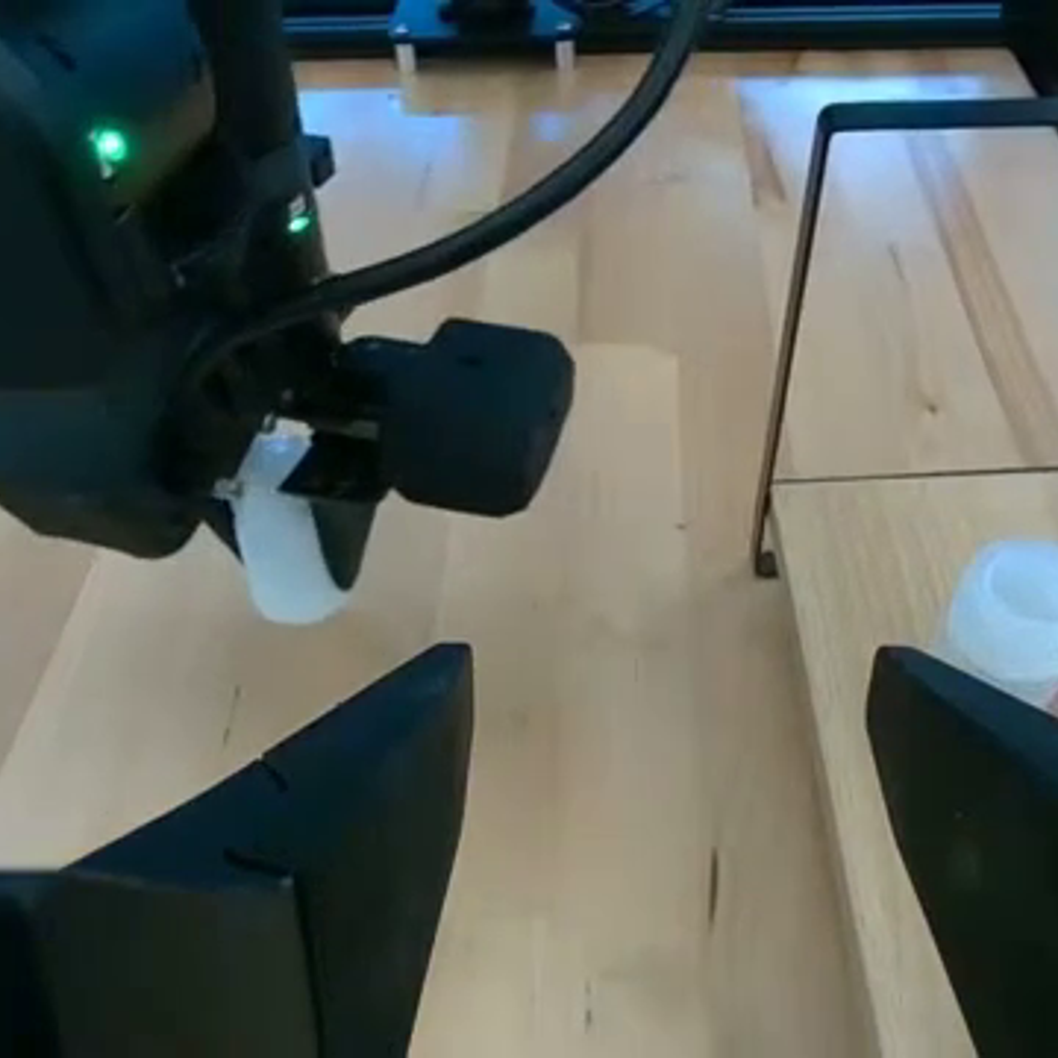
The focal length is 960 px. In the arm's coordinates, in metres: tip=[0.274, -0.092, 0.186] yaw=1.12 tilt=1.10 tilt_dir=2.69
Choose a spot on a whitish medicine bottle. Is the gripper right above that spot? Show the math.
Whitish medicine bottle: pixel (289, 553)
Spot straight below the gripper: below the image
Error right in the image ≈ -0.106 m
Error up in the image ≈ 0.149 m
Image right, in the arm's axes = (cos(yaw), sin(yaw)) = (cos(1.12), sin(1.12)) = (0.436, 0.900)
Image up, in the arm's axes = (-sin(yaw), cos(yaw)) = (-0.900, 0.436)
Move = error right × image right + error up × image up = -0.106 × (0.436, 0.900) + 0.149 × (-0.900, 0.436) = (-0.180, -0.030) m
New position = tip + move = (0.274, -0.092) + (-0.180, -0.030) = (0.094, -0.122) m
Length of the move = √((-0.180)² + (-0.030)²) = 0.182 m
Lined up (within 0.02 m)? 0.182 ≥ 0.02, so no
